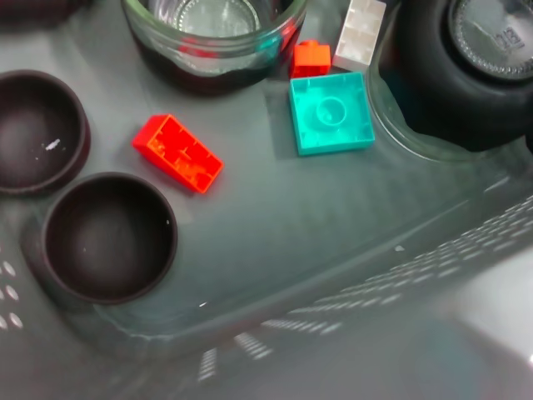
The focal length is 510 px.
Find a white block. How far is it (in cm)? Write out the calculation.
Pixel: (359, 32)
Edges: (342, 29), (377, 40)
Span in the image = √((377 - 342)² + (40 - 29)²) = 37 px
Real span ≈ 1.6 cm
Distance = focal length × real span / span in the image = 510 × 1.6 / 37 = 22.1 cm
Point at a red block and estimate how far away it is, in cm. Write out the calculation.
Pixel: (178, 153)
Edges: (145, 124), (211, 183)
Span in the image = √((211 - 145)² + (183 - 124)²) = 89 px
Real span ≈ 3.5 cm
Distance = focal length × real span / span in the image = 510 × 3.5 / 89 = 20.1 cm
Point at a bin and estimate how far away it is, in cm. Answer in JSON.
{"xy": [275, 224], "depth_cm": 21.3}
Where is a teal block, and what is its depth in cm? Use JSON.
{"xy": [331, 112], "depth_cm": 21.7}
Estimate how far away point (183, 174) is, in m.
0.20
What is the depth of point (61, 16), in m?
0.22
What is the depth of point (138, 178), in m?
0.19
